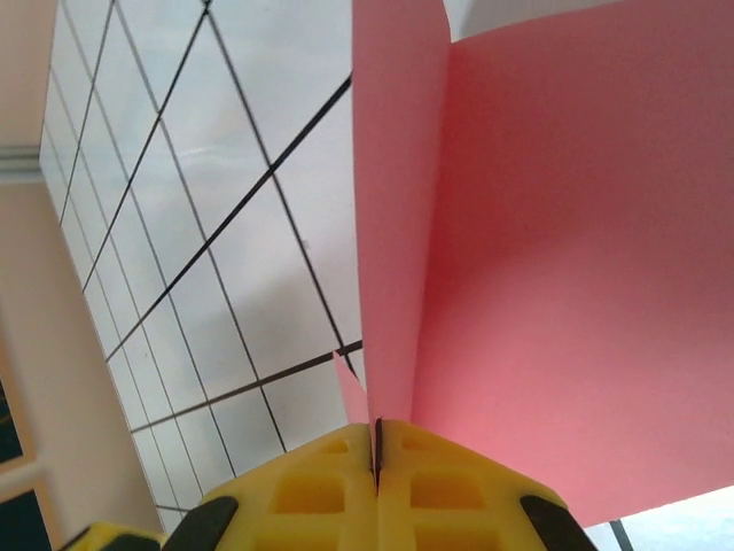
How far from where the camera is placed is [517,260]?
0.146m

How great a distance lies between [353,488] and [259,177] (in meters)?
0.206

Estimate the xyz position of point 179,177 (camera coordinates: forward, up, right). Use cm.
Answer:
(31.5, 7.2, -13.1)

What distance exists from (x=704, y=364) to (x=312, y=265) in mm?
163

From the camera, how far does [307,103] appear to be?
0.204m

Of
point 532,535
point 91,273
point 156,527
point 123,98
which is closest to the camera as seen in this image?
point 532,535

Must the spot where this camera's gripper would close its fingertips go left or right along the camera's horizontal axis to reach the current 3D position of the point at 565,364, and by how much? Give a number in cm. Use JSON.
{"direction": "right", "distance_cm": 6.1}

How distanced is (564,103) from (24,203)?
75.7 cm

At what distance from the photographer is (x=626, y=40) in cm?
11.4

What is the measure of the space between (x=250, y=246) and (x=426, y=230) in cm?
14.7

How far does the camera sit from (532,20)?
0.420 ft

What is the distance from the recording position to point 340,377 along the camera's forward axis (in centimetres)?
23.3

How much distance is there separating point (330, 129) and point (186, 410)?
1.059 ft

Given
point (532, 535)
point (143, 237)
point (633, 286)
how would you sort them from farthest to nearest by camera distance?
point (143, 237)
point (633, 286)
point (532, 535)

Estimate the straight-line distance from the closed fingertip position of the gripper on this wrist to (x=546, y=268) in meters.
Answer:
0.082

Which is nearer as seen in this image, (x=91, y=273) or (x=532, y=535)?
(x=532, y=535)

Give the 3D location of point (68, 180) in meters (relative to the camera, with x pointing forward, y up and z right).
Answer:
(0.542, 0.120, -0.361)

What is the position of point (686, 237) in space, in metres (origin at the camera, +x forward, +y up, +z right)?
(0.115, 0.011, 0.082)

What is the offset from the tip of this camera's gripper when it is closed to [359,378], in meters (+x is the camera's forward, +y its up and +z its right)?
(0.128, -0.013, -0.006)

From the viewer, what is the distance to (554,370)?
5.72 inches

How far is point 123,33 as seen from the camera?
1.084 ft

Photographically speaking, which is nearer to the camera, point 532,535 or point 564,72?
point 532,535

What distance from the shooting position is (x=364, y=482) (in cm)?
6.6

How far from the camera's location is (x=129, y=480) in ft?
1.990

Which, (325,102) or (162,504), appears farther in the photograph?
(162,504)

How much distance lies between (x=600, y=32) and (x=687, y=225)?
0.180 ft

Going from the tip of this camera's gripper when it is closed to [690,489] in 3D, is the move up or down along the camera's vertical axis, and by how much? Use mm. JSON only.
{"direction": "down", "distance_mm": 24}
